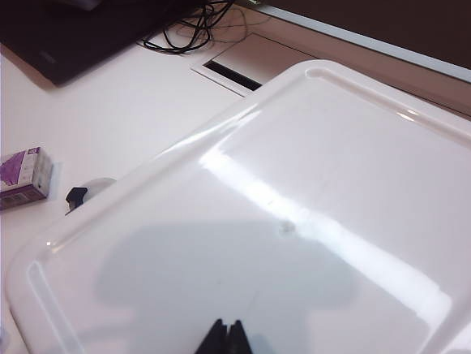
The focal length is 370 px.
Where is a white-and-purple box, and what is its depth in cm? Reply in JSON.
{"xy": [26, 170], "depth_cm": 36.2}
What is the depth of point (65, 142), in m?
0.424
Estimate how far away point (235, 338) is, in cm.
9.0
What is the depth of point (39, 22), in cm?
58.6
